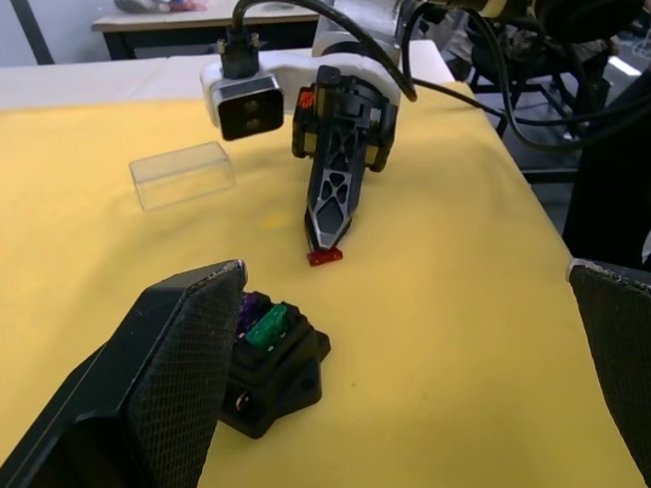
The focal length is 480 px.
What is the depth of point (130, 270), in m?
0.248
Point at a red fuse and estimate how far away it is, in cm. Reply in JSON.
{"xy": [318, 257], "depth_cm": 23.6}
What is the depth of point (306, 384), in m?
0.169
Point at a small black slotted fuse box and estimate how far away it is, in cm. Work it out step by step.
Location: (278, 351)
Endpoints: (265, 431), (289, 304)
Apparent span = √((289 − 265)² + (431 − 304)²) = 129 px
Actual span ≈ 4.2 cm
Depth = focal length × actual span / apparent span = 480 × 4.2 / 129 = 15.6 cm
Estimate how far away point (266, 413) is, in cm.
15.6
